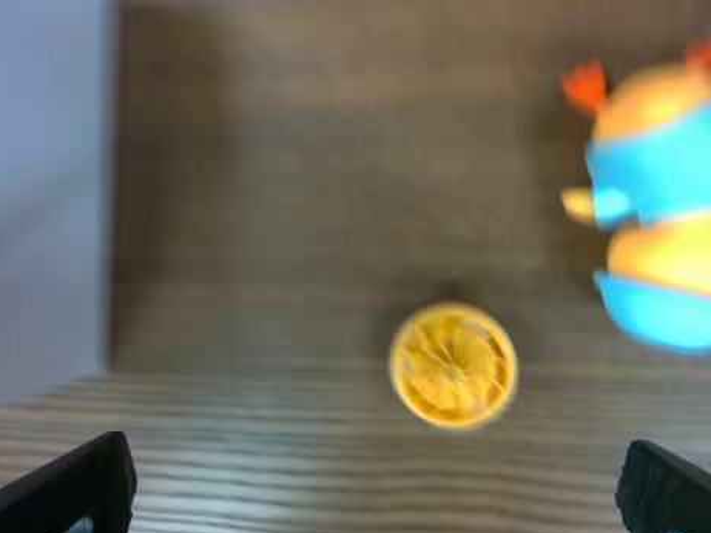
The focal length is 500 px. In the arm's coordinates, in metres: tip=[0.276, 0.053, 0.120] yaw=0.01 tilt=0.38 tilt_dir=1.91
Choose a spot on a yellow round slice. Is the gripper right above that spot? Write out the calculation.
Yellow round slice: pixel (454, 356)
Going straight down, the gripper lands at: (422, 341)
Error right in the picture ≈ 0.013 m
Error up in the picture ≈ -0.006 m
Picture right, in the arm's axes = (cos(yaw), sin(yaw)) = (cos(0.01), sin(0.01)) = (1.000, 0.010)
Picture up, in the arm's axes = (-sin(yaw), cos(yaw)) = (-0.010, 1.000)
Move = error right · picture right + error up · picture up = 0.013 · (1.000, 0.010) + (-0.006) · (-0.010, 1.000) = (0.013, -0.006) m
Target = tip + move = (0.276, 0.053) + (0.013, -0.006) = (0.289, 0.047) m
Length of the move = √(0.013² + (-0.006)²) = 0.014 m
Lined up (within 0.02 m)? 0.014 < 0.02, so yes
